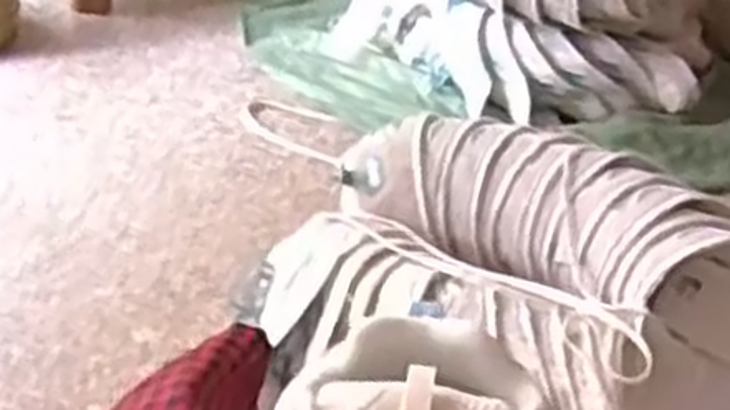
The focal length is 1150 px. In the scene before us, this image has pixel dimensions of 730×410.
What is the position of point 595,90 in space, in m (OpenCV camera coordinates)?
(0.321, -0.160, 1.582)

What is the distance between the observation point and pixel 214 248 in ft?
4.483

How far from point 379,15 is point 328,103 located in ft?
0.635

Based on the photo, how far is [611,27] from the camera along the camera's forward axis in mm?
1562

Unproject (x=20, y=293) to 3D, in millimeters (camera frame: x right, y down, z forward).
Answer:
(-365, 93, 1291)

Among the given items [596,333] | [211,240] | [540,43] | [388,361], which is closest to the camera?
[388,361]

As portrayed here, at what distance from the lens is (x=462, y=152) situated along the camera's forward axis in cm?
104.5

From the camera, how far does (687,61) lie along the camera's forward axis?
1630 millimetres

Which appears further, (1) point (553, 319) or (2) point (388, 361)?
(1) point (553, 319)

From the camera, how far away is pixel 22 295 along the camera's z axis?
1290 mm

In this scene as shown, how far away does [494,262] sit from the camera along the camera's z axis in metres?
1.040

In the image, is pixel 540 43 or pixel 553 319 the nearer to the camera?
pixel 553 319

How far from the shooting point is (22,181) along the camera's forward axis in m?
1.467

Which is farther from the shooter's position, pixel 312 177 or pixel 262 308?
pixel 312 177

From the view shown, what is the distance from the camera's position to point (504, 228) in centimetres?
102.8

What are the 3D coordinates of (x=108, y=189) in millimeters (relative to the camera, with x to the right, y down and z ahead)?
(-311, -21, 1455)

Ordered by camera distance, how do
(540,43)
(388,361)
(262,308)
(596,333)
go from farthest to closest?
(540,43) > (262,308) > (596,333) > (388,361)

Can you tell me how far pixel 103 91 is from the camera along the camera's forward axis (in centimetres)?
165.5

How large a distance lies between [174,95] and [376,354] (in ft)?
4.024

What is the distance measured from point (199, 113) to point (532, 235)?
0.724 meters

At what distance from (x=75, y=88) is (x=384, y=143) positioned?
736 mm

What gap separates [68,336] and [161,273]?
133 millimetres

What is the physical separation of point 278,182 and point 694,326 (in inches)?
24.90
